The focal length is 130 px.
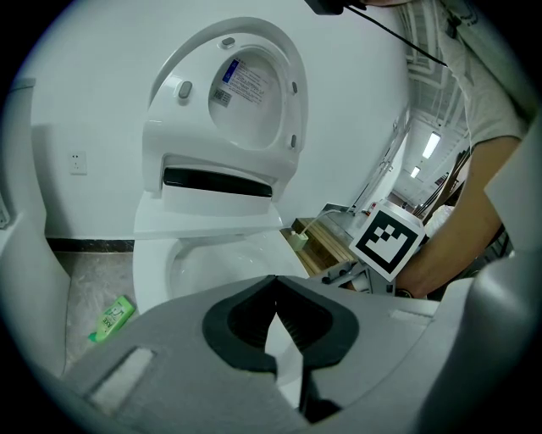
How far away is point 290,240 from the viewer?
920 mm

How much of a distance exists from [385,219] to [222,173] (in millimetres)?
334

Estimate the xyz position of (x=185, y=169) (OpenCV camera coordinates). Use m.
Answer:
(-0.191, -0.099, 0.242)

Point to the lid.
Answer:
[255,86]

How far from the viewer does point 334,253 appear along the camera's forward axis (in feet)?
2.957

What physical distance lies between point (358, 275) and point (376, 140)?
1654 millimetres

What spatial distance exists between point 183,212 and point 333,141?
0.935 metres

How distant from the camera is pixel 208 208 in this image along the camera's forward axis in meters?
0.285

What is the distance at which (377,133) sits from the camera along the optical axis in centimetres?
98.0

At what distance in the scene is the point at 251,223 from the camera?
1.194ft

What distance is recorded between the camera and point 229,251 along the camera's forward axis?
418 mm

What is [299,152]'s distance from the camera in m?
0.375

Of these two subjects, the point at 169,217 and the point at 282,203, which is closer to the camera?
the point at 169,217

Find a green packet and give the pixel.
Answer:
(113,318)

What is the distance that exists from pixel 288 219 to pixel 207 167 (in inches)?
33.50

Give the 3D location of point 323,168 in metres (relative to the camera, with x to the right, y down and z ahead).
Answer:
(0.381, -0.345, 0.877)

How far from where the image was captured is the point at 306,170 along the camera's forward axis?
31.40 inches

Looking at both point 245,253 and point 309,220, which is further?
point 309,220

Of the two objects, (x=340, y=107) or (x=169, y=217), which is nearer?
(x=169, y=217)
